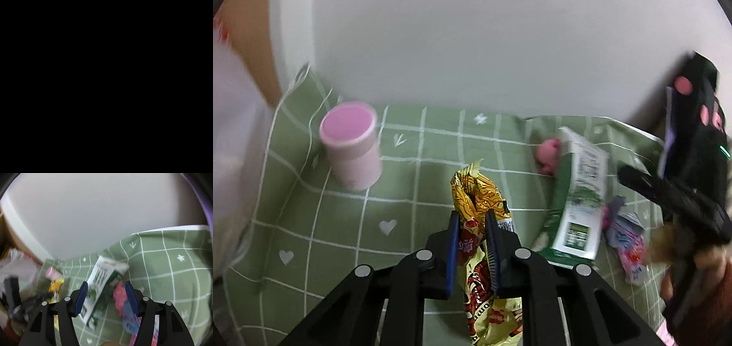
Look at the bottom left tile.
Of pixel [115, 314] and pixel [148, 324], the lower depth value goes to pixel [148, 324].
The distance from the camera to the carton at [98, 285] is 6.1 inches.
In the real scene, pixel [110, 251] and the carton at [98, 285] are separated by 3.9 inches, point to point.
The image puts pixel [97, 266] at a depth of 6.9 inches.
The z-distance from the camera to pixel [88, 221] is 7.2 inches.
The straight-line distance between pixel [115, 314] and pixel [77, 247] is 9.3 inches.
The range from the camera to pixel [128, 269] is 7.0 inches.
